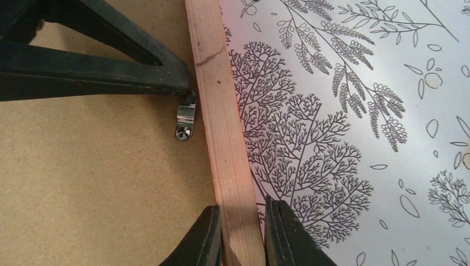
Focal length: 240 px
The distance of the metal clip at x=185, y=119 from the pale wooden rail at x=219, y=111 is about 0.7 inches.
Tip to tip, the metal clip measures about 0.9 inches.
